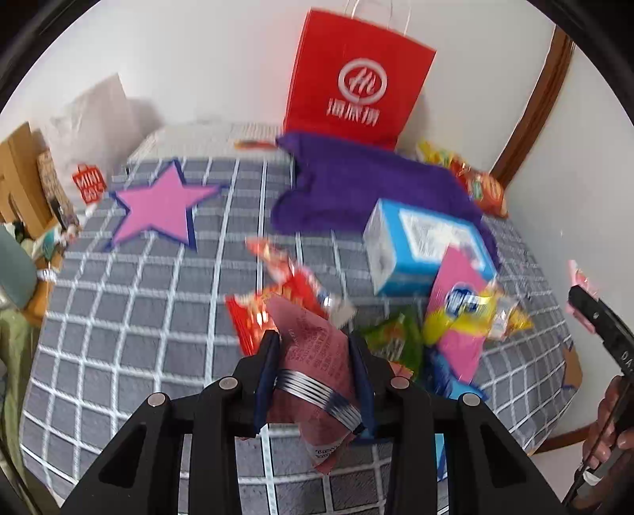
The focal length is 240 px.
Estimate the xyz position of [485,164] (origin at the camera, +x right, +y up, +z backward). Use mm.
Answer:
(568, 364, -591)

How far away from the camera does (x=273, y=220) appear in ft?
0.86

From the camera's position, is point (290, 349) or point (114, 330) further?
point (114, 330)

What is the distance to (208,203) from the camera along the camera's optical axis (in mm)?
276

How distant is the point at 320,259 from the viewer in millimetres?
262

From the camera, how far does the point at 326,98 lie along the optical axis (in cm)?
33.9

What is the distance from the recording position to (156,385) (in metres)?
0.15

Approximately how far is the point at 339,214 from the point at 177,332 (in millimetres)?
210

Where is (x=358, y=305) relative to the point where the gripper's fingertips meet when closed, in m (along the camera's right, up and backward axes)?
(0.046, 0.005, -0.107)

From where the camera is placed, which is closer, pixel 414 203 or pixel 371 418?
pixel 371 418

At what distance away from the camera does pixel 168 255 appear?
22.2 centimetres

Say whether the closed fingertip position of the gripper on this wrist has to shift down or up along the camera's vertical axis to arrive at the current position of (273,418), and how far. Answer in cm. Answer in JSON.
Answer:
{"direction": "down", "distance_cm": 2.6}

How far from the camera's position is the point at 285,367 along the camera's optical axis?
96 mm

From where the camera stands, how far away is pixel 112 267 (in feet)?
0.64

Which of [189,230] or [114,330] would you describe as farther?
[189,230]

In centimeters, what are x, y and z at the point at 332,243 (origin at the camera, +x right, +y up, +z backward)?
(2.3, 3.6, -27.9)

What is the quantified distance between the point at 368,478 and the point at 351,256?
22.8 centimetres

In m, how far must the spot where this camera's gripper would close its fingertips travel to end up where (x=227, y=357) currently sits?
0.09

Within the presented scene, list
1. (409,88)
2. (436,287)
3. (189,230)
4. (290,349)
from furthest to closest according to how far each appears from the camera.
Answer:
(409,88), (189,230), (436,287), (290,349)

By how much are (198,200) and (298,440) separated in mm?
284

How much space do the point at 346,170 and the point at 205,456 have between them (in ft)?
1.34

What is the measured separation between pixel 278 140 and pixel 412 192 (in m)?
0.25

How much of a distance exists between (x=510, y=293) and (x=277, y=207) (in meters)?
0.39

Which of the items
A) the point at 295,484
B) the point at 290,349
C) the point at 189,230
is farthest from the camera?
the point at 189,230

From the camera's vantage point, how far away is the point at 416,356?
0.565 ft

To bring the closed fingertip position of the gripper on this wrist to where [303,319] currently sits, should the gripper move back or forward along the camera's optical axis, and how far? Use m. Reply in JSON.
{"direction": "back", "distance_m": 0.024}

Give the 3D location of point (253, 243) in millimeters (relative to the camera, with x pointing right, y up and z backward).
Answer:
(-59, 31, -237)
